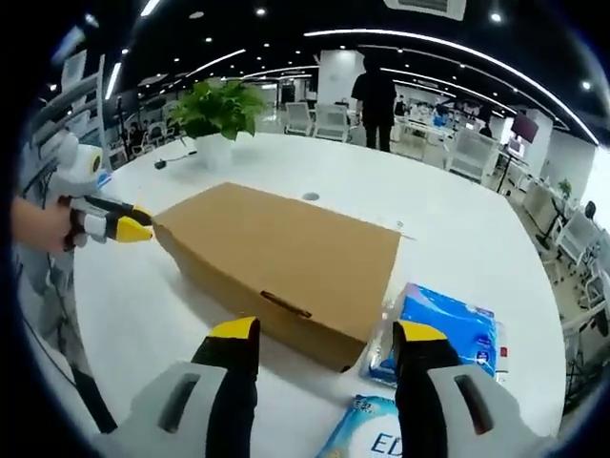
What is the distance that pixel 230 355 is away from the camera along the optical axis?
0.07 metres

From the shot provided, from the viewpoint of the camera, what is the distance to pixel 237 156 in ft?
2.43

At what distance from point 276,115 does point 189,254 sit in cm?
583.8

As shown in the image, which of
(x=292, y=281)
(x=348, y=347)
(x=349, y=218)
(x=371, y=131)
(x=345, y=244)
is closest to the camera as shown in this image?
(x=348, y=347)

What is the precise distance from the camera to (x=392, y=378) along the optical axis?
6.41 inches

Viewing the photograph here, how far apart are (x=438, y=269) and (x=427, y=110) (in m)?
5.78

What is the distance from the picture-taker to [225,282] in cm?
16.2

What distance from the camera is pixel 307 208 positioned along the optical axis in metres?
0.26

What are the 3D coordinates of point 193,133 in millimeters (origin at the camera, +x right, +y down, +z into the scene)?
(-429, -339, 526)

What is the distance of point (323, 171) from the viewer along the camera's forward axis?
612 mm

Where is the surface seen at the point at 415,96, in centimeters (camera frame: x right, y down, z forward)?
(265.5, -379.7, 422.7)

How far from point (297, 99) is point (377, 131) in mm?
4162

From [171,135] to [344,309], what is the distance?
601.0 cm

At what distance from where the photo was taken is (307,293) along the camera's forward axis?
0.471ft

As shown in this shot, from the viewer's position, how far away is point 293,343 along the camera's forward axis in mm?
183

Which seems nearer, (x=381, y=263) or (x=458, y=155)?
(x=381, y=263)

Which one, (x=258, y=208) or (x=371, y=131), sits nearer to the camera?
(x=258, y=208)

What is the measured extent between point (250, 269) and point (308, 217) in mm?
107

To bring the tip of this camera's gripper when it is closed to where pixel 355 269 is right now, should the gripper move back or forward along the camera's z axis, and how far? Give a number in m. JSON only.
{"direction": "forward", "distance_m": 0.044}

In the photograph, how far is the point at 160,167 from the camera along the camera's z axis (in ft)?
2.31

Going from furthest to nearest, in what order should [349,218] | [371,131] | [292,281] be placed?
[371,131]
[349,218]
[292,281]

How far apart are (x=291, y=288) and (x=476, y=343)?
196mm

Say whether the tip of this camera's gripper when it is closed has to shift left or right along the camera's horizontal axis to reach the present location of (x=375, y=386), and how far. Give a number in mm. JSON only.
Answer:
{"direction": "right", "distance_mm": 48}

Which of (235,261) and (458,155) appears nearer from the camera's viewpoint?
(235,261)

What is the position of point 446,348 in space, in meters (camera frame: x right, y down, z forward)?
(0.059, 0.054, 0.068)

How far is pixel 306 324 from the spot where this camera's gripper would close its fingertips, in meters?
0.02

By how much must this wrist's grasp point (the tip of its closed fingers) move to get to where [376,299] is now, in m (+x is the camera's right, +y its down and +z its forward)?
(0.032, -0.005, 0.015)
